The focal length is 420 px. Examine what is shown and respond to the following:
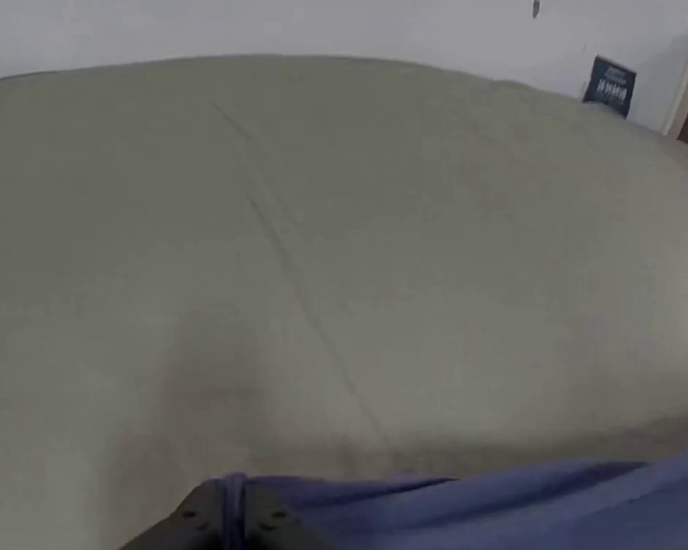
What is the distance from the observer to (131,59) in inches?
27.49

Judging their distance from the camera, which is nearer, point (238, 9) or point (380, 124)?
point (380, 124)

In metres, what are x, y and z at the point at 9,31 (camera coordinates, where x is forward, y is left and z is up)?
(0.569, 0.635, 0.541)

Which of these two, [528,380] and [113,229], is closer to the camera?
[528,380]

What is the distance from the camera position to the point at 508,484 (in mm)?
180

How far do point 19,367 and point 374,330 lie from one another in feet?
0.713

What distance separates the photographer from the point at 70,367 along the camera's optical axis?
0.640 ft

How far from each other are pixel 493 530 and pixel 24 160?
1.718 feet

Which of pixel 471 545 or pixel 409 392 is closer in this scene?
pixel 471 545

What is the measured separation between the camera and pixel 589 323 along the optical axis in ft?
0.984

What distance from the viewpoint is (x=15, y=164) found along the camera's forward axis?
34.7cm

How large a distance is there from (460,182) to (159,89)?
0.429 metres

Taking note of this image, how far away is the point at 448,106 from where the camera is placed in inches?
23.67

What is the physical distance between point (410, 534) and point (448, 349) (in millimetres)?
121

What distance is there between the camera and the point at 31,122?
431 millimetres

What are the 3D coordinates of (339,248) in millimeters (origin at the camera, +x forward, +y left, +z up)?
(306, 3, 20)

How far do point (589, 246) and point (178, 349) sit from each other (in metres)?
0.386

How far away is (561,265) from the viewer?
1.132ft

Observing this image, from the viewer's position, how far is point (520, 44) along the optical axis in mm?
837

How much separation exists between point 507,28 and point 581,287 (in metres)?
0.753

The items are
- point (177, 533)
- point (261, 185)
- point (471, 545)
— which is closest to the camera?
point (177, 533)

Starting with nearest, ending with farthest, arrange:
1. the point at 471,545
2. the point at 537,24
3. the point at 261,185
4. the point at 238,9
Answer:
1. the point at 471,545
2. the point at 261,185
3. the point at 238,9
4. the point at 537,24

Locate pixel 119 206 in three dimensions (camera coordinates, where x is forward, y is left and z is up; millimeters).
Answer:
(308, 183, 61)
